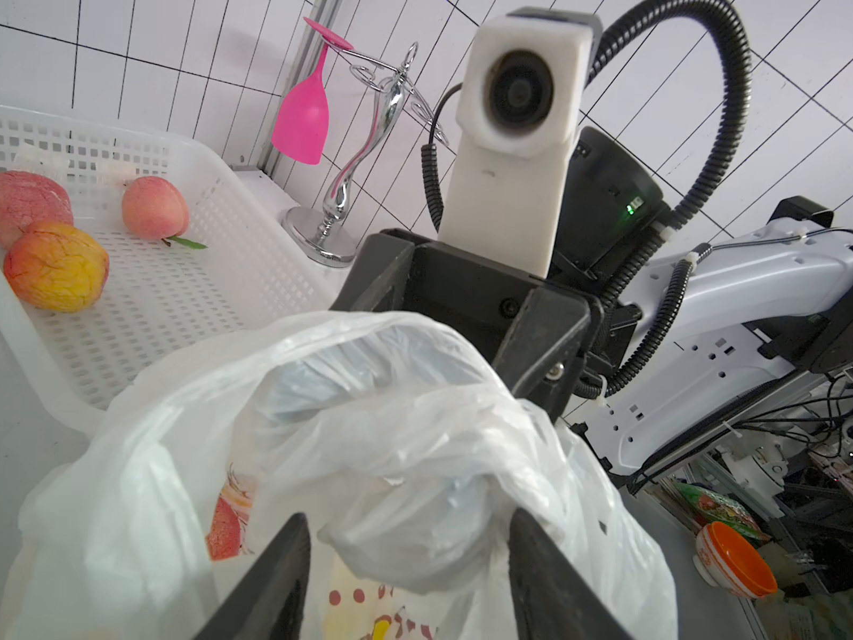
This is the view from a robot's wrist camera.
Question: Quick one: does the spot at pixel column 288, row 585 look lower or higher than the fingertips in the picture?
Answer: lower

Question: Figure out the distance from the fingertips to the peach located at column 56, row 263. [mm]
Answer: 360 millimetres

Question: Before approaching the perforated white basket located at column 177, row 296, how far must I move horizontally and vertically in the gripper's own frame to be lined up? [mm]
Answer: left by 255 millimetres, down by 77 millimetres

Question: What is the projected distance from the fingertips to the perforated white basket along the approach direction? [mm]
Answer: 324 millimetres

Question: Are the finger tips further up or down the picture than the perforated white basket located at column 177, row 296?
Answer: down

